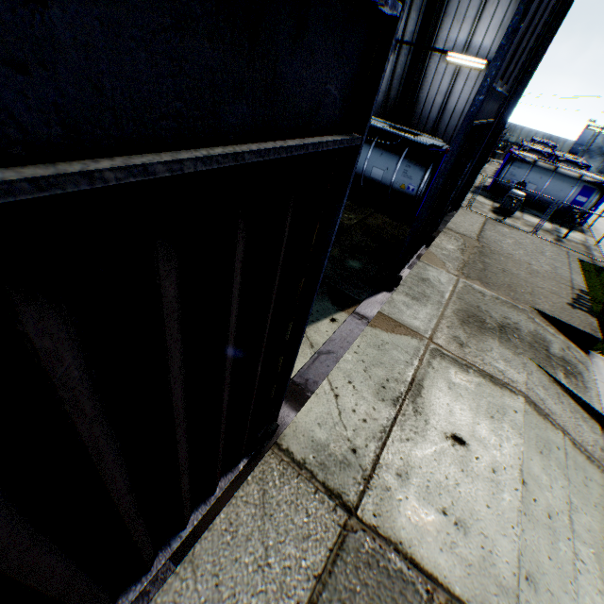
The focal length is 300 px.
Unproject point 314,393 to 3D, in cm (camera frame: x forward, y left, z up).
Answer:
(567, -24, -171)

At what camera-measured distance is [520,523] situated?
4.67 m

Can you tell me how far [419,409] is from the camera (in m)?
5.90

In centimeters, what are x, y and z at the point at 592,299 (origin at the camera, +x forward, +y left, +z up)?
(1269, -1219, 10)

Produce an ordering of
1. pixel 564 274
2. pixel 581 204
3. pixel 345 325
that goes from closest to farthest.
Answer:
pixel 345 325 < pixel 564 274 < pixel 581 204

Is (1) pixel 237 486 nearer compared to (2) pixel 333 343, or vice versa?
(1) pixel 237 486

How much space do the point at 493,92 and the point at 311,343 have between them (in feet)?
22.9

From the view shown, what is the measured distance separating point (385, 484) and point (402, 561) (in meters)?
0.91

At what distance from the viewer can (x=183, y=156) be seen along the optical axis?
108cm

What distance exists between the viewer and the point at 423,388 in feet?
20.8

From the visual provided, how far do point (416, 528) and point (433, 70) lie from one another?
1729 centimetres

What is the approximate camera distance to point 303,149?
1644mm

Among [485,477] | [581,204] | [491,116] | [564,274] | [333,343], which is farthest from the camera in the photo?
[581,204]

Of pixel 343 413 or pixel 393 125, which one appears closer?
pixel 343 413

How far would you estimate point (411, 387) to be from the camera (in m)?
6.28

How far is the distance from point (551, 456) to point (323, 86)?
774 cm

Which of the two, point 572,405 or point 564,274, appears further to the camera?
point 564,274

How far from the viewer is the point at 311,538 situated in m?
3.96

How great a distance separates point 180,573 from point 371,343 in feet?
16.9

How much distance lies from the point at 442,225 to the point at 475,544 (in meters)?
12.7

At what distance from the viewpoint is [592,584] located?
181 inches

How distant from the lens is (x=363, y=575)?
3787 millimetres

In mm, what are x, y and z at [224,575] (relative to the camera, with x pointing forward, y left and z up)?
(3518, 907, -3182)
